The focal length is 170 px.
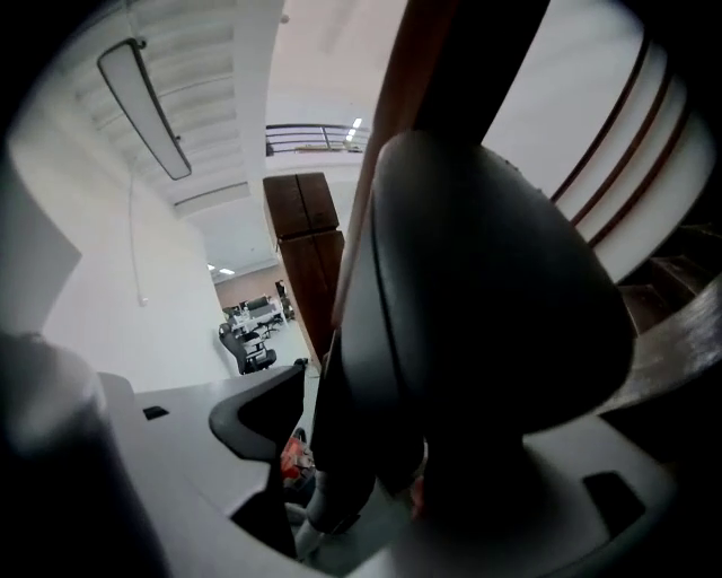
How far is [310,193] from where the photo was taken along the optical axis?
352 mm

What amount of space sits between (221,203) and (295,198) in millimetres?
2398

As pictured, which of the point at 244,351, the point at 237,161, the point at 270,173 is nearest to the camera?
the point at 237,161

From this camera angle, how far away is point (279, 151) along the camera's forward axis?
211.2 cm

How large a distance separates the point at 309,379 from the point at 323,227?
1836mm

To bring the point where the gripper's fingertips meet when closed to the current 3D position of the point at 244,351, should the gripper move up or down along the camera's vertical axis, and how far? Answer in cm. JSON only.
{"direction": "down", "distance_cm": 94.1}

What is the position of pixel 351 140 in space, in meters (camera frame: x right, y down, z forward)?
(-0.178, -2.814, 2.694)

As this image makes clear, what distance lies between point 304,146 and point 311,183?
298.0 cm

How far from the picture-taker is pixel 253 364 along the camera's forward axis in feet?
6.685

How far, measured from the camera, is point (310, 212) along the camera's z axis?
13.90 inches

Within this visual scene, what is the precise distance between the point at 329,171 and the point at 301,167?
0.422 meters

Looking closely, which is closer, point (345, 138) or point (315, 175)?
point (315, 175)

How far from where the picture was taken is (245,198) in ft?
6.220

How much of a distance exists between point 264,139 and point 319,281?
1.648 metres

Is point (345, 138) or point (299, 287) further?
point (345, 138)

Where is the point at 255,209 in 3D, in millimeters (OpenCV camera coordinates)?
(-1771, -1296, 2462)

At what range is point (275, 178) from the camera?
1.041 feet

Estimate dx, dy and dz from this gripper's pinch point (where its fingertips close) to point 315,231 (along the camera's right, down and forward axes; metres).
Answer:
(-0.093, -0.173, 0.253)

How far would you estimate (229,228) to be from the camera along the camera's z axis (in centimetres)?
269.9

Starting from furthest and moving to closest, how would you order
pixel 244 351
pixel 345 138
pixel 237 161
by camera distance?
pixel 345 138 > pixel 244 351 > pixel 237 161

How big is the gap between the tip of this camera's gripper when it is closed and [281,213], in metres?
0.341

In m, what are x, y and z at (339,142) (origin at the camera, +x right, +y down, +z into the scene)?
(-0.400, -2.649, 2.584)

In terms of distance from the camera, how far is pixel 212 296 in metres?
2.323

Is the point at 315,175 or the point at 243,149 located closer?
the point at 315,175

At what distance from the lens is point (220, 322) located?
2.316m

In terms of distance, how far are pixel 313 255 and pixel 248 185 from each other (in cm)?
236.4
